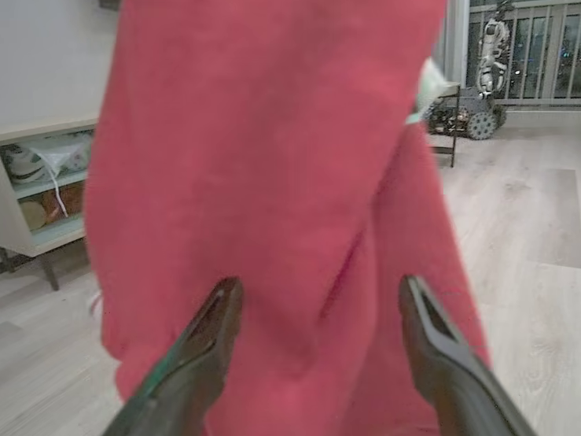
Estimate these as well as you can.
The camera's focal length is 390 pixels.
Determine whether point (554, 48) or point (71, 143) is closer to the camera.
Pretty sure it's point (71, 143).
Is point (61, 46) in excess of 2.9 ft from the lens?
Yes
What distance separates point (532, 351) from the camera (feet)?
2.7 ft.
what's the real distance point (564, 95) to point (532, 351)
Give it in feet.
I'd say 10.8 ft.
i need the depth for point (498, 289)
Give it in feet.
Maybe 3.5 ft.
